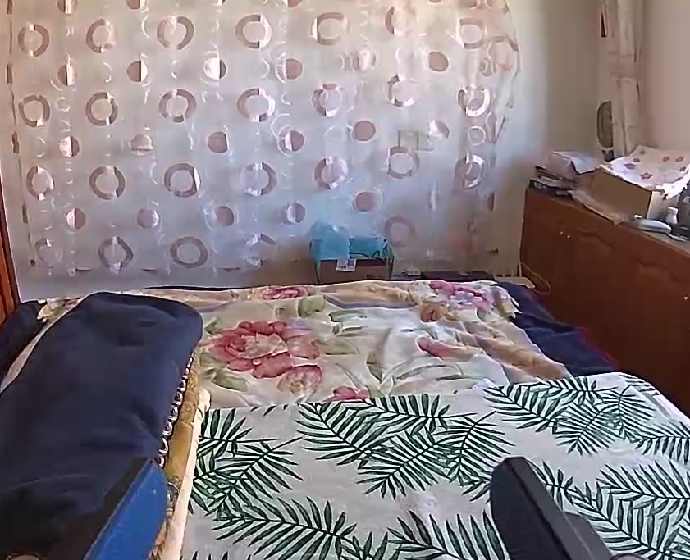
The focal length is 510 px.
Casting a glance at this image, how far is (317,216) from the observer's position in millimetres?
2130

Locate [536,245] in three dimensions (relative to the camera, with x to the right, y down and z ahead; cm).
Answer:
(86.8, -17.1, 220.6)

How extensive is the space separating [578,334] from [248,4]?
168.2 centimetres

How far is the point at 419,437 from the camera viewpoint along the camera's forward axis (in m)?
0.455

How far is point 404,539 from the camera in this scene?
0.336 meters

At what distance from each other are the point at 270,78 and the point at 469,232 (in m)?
1.087

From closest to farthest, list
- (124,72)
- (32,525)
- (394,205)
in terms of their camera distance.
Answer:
(32,525) < (124,72) < (394,205)

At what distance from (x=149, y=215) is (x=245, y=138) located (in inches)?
19.65

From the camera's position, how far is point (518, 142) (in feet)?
7.147

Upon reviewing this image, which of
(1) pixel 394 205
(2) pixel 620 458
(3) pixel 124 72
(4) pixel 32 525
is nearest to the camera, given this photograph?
(4) pixel 32 525

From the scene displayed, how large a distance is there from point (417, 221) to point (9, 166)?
1.783 metres

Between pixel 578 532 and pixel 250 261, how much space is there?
209.6 centimetres

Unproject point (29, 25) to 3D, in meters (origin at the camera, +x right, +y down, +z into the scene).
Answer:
(-1.264, -1.101, 1.619)

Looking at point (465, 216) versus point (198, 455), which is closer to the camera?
point (198, 455)

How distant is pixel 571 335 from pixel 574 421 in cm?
86.8

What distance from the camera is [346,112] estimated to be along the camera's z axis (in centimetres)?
201.3

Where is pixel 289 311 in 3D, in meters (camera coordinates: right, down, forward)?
(-0.146, 0.083, 1.336)

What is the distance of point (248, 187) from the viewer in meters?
2.037

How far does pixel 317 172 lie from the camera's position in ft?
6.809

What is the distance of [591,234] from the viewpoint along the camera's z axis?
182.9cm

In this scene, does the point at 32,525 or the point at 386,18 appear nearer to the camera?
the point at 32,525

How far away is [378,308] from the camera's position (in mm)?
1379

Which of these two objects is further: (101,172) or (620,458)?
(101,172)
